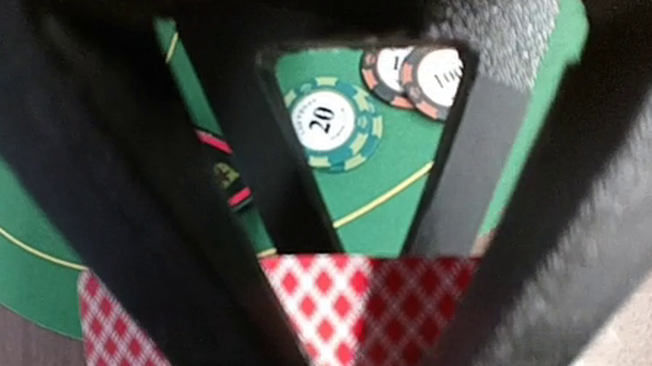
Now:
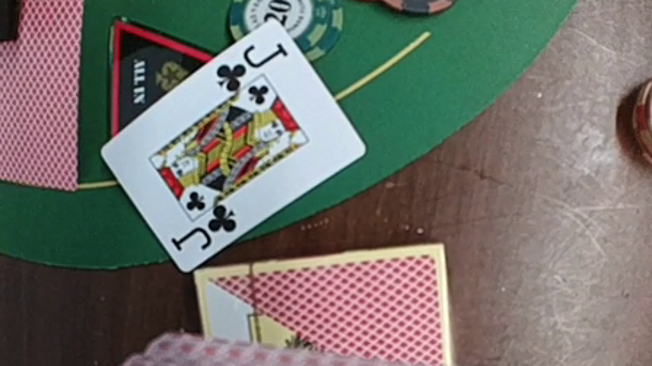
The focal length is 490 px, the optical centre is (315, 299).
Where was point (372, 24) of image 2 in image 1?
[409, 130]
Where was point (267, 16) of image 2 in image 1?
[312, 123]
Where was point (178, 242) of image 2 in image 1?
hidden
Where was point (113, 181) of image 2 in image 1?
hidden
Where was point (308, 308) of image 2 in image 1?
out of view
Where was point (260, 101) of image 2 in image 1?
hidden
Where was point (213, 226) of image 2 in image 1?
hidden
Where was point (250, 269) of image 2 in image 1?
hidden
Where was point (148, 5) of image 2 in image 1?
[197, 102]
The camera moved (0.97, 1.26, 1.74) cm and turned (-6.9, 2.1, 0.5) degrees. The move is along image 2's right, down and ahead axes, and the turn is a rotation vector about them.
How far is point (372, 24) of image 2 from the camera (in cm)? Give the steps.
In image 1: (409, 130)
Lens distortion: too large to triangulate
Depth by eye ≈ 16.9 cm
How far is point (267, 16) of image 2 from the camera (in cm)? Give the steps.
In image 1: (312, 123)
Lens distortion: too large to triangulate
Depth by eye ≈ 16.8 cm
